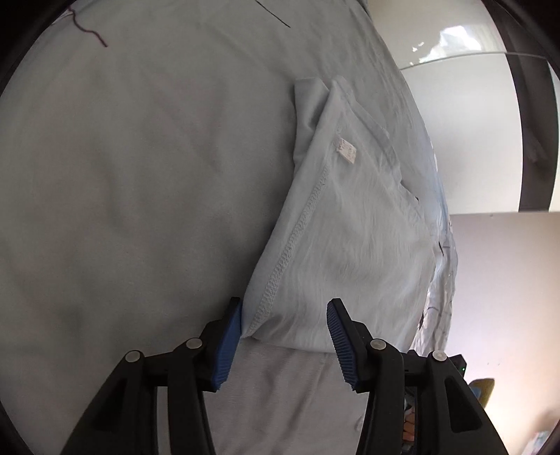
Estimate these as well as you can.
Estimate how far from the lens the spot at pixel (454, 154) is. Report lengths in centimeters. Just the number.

68.7

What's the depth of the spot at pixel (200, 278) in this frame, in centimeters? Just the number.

9.7

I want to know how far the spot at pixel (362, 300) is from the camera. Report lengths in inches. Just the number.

7.3

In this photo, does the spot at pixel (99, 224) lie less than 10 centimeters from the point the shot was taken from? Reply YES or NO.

YES

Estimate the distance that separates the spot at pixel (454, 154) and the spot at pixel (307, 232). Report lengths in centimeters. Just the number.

103.1

